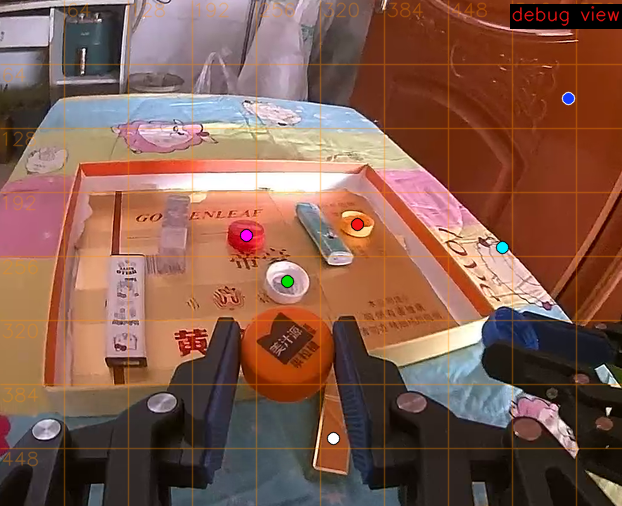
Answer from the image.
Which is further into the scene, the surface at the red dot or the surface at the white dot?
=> The surface at the red dot, I'd say.
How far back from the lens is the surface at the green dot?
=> The camera is 27.5 cm from the surface at the green dot.
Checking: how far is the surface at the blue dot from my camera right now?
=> 52.4 cm, roughly.
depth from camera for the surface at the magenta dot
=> The camera is 30.1 cm from the surface at the magenta dot.
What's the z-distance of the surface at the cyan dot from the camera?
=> The depth is 42.1 cm.
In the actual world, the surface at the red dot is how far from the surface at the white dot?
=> About 21.8 cm, straight-line.
